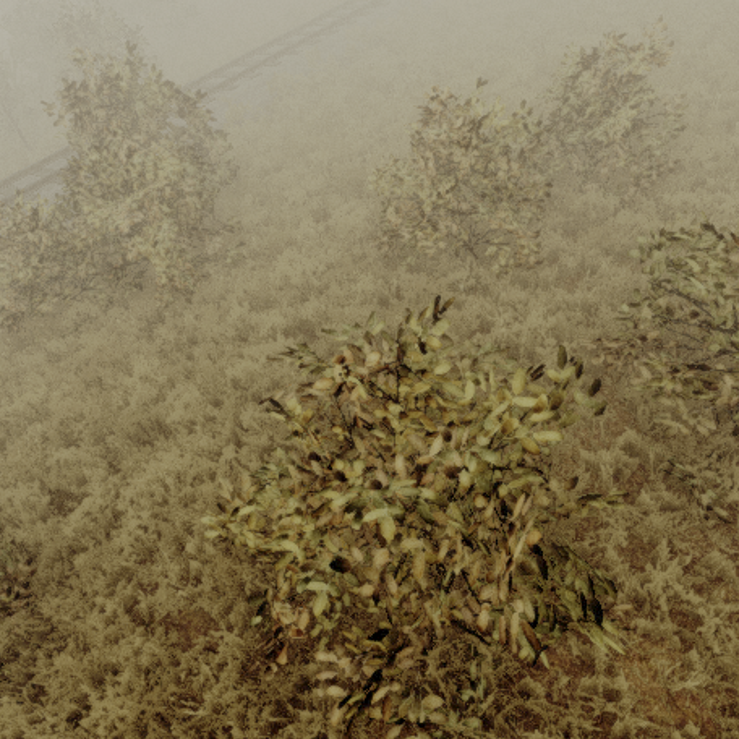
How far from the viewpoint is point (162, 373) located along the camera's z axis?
748 cm

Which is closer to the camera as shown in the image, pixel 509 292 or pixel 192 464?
pixel 192 464

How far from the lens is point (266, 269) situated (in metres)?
9.30

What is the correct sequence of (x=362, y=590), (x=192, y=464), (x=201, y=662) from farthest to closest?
1. (x=192, y=464)
2. (x=201, y=662)
3. (x=362, y=590)

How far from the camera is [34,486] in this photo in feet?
21.1

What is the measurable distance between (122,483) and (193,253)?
16.4 feet

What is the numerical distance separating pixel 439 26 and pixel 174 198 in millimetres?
12124

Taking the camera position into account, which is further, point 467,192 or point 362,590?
point 467,192

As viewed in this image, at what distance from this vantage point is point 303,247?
31.6ft

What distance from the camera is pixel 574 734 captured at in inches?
160

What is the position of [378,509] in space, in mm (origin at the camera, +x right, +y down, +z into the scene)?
(33, 703, 2634)

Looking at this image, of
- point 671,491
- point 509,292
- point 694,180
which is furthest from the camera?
point 694,180

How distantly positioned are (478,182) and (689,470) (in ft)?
14.5

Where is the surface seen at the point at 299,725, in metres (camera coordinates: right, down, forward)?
(-0.61, 2.96, 4.34)

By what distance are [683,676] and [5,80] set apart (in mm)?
25156

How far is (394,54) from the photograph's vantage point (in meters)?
16.3

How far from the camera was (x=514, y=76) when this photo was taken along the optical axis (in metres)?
12.5

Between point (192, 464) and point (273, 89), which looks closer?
point (192, 464)

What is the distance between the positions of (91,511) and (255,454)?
6.60 feet

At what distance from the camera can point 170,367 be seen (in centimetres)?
744

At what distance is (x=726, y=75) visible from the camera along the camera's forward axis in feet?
36.8

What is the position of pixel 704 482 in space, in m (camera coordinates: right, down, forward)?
(2.96, 1.00, 4.93)

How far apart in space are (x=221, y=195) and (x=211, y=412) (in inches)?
267
